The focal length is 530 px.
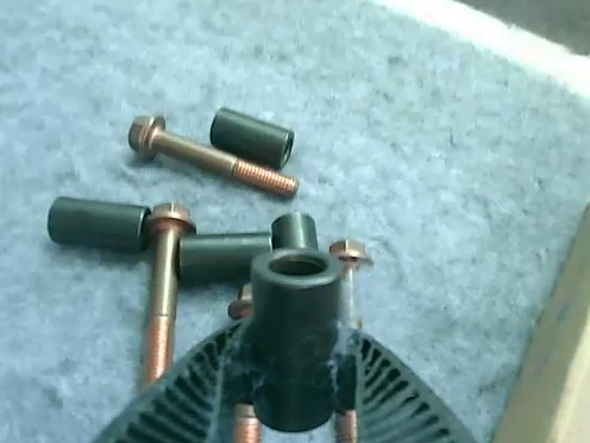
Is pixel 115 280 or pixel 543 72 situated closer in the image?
pixel 115 280

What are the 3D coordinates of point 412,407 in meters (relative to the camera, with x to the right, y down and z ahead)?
(0.021, 0.033, 0.094)

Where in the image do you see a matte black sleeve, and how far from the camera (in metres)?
[295,304], 0.101 metres

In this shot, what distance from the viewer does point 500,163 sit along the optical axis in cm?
26.0

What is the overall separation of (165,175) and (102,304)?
0.210ft

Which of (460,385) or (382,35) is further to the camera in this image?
(382,35)

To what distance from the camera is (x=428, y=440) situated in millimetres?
86

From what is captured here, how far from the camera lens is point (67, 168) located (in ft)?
0.768

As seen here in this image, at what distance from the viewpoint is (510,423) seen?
0.170 m

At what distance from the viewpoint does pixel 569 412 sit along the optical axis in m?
0.135

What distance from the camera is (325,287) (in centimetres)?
10.1

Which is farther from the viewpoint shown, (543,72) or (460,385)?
(543,72)

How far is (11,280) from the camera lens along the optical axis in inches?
7.96

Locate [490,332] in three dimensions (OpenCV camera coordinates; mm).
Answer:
(77, 44, 205)

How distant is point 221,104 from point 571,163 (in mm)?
177

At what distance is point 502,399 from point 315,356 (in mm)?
117

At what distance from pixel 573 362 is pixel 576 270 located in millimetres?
64

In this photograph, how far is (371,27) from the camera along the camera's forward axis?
1.032 ft
